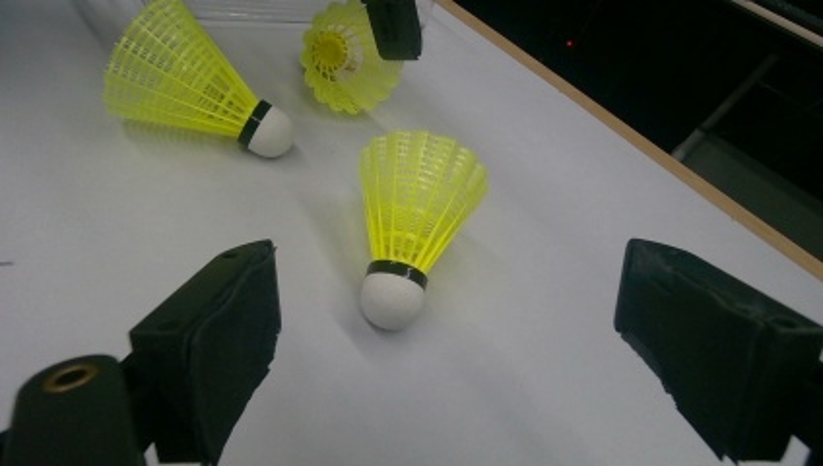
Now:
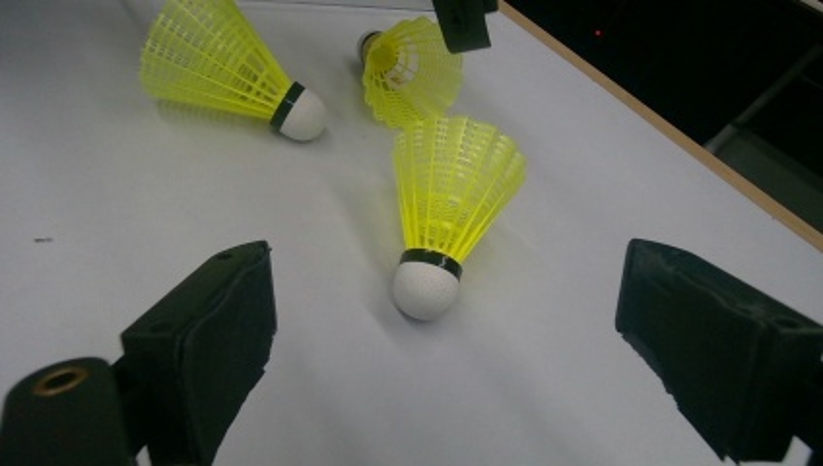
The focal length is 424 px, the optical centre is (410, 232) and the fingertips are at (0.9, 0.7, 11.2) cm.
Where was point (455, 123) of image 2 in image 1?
[416, 137]
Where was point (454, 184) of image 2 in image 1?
[417, 196]
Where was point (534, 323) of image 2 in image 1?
[503, 329]
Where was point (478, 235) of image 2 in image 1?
[442, 246]
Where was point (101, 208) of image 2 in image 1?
[67, 230]
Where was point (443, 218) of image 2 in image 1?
[407, 229]
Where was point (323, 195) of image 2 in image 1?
[292, 209]
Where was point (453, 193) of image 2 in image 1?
[416, 204]
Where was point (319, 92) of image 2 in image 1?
[286, 109]
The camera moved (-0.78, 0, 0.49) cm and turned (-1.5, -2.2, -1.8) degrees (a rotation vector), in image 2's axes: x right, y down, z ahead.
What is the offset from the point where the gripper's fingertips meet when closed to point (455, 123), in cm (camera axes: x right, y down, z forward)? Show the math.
In image 1: (416, 137)
Lens distortion: small
With the camera's turn undone = (416, 137) rotated by (1.5, 2.2, 1.8) degrees = (436, 126)
Shift in x = 436 - 455 = -19 px
Pixels from centre = 436 - 410 = 26 px
Depth = (focal length * move right - pixels from centre * move ahead) / shift = (424 * (-0.78) - 26 * 0.49) / (-19) = (-330.72 - 12.74) / (-19) = -343.46 / (-19) = 18.1 cm
Right of the camera = (x - centre x) * depth / focal length = (455 - 410) * 18.1 / 424 = 1.9 cm
Down from the camera = (y - centre y) * depth / focal length = (123 - 232) * 18.1 / 424 = -4.7 cm
From the fingertips = (right, down, depth) - fingertips = (1.9, -4.7, 18.1) - (0.9, 0.7, 11.2) = (1.0, -5.4, 6.9) cm
Between the fingers? no
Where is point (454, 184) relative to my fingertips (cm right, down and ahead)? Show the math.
In image 1: (417, 196)
Lens distortion: small
With the camera's turn undone = (417, 196) rotated by (1.5, 2.2, 1.8) degrees = (435, 185)
Shift in x = 435 - 454 = -19 px
Pixels from centre = 435 - 410 = 25 px
Depth = (focal length * move right - pixels from centre * move ahead) / shift = (424 * (-0.78) - 25 * 0.49) / (-19) = (-330.72 - 12.25) / (-19) = -342.97 / (-19) = 18.1 cm
Right of the camera = (x - centre x) * depth / focal length = (454 - 410) * 18.1 / 424 = 1.9 cm
Down from the camera = (y - centre y) * depth / focal length = (184 - 232) * 18.1 / 424 = -2.0 cm
From the fingertips = (right, down, depth) - fingertips = (1.9, -2.0, 18.1) - (0.9, 0.7, 11.2) = (1.0, -2.7, 6.9) cm
Between the fingers? no
